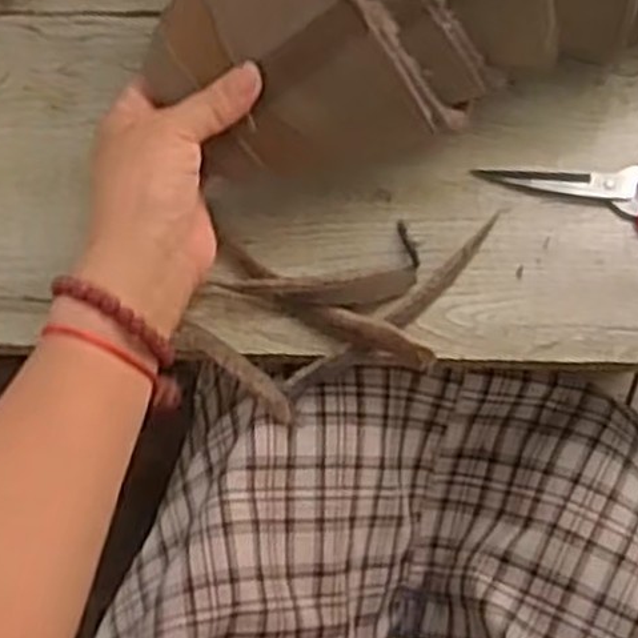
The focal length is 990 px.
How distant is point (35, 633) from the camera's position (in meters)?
0.396

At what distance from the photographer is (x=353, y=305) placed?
548 mm

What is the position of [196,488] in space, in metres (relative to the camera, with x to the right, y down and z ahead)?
(-0.069, 0.095, 0.558)

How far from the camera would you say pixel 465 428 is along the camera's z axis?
1.990ft

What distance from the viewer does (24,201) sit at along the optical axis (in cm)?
58.1

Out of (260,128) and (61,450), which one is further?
(260,128)

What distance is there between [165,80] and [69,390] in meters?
0.166

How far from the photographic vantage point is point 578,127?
0.595 meters

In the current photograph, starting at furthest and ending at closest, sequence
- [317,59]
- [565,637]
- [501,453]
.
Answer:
[501,453], [565,637], [317,59]

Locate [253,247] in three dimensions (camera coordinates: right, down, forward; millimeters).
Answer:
(-37, -40, 564)

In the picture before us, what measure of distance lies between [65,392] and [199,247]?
9.6 cm

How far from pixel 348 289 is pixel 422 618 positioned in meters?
0.218

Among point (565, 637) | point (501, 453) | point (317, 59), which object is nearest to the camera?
point (317, 59)

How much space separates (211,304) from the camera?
21.75 inches

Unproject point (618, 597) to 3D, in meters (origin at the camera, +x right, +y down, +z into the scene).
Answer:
(0.166, 0.154, 0.540)

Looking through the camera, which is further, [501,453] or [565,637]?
[501,453]

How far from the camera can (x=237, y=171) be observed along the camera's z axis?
0.528 metres

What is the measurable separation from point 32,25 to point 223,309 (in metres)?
0.221

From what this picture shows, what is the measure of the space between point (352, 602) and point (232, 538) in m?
0.097

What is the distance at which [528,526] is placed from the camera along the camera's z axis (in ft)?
1.883

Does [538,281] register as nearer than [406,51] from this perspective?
No

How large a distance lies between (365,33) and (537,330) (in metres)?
0.188

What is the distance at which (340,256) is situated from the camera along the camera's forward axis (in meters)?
0.567
